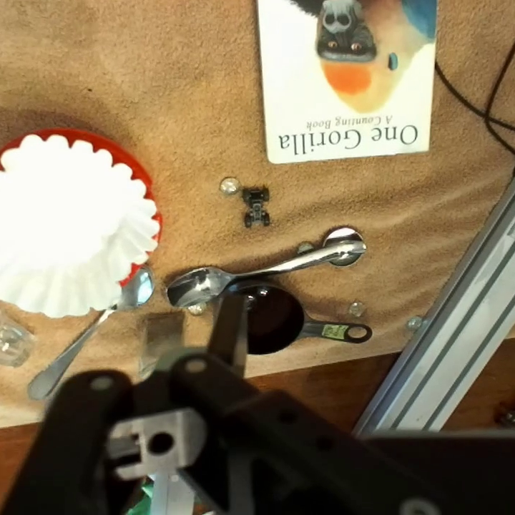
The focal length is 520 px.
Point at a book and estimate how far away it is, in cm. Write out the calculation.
Pixel: (347, 48)
Opposite edges: (262, 81), (433, 81)
Span in pixels = 433 - 262 = 171 px
Physical span ≈ 16.0 cm
Depth = focal length * physical span / span in pixels = 520 * 16.0 / 171 = 48.7 cm
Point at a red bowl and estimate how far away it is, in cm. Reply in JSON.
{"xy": [73, 134], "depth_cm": 43.3}
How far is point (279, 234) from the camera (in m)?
0.53
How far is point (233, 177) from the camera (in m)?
0.50
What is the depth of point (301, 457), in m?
0.08
